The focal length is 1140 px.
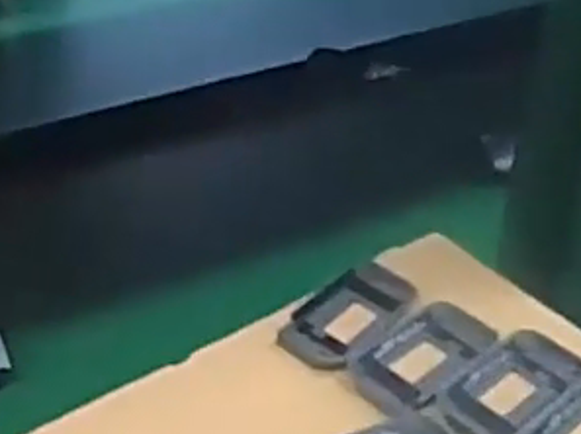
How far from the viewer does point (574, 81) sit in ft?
1.83

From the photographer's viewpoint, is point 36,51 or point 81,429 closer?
point 81,429

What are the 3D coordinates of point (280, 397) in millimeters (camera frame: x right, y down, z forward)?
(-5, 80, 521)

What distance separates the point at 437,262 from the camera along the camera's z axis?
59.9cm

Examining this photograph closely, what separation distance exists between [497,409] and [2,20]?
71.9cm

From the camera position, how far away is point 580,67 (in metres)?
0.55

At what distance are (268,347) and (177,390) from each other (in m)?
0.05

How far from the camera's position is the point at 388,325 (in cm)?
56.2

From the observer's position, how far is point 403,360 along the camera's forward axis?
0.55 m

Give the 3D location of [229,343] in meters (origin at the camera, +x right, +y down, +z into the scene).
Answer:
(-0.029, 0.059, 0.547)

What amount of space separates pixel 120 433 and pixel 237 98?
0.45m

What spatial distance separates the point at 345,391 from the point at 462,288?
94 millimetres

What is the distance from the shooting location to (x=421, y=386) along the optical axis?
53.5 cm

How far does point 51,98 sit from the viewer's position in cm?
116.5

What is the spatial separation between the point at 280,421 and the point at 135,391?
66 mm

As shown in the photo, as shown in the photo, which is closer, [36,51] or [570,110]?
[570,110]

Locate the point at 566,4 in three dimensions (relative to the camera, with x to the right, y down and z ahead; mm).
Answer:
(129, -100, 546)

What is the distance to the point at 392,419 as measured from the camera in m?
0.52

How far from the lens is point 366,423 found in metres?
0.51

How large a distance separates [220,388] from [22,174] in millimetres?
354

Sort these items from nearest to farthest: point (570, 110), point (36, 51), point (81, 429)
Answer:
point (81, 429), point (570, 110), point (36, 51)

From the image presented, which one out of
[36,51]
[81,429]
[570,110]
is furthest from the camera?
[36,51]
